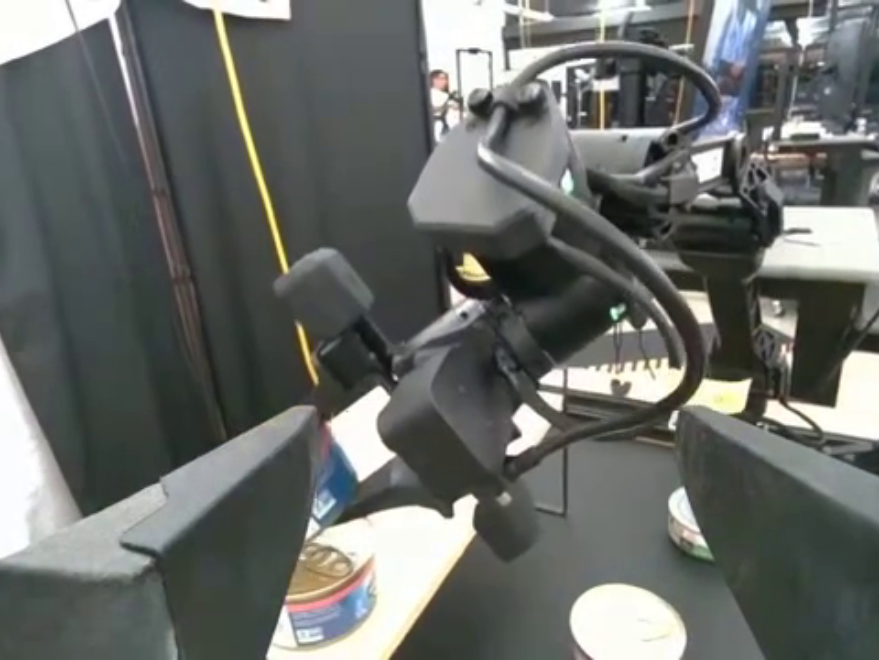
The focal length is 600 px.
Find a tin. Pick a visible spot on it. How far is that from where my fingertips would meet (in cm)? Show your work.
Where the fingertips would meet: at (494, 441), depth ≈ 11.0 cm
Tin: at (627, 626), depth ≈ 47.2 cm
Ahead = object depth - fingertip depth = 47.2 - 11.0 = 36.2 cm
Right of the fingertips ≈ 14.1 cm
Down from the fingertips ≈ 21.2 cm
Distance = √(ahead² + right² + down²) = √(36.2² + 14.1² + 21.2²) = 44.3 cm
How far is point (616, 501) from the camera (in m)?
0.70
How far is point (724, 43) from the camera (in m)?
1.16
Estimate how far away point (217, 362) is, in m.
1.84
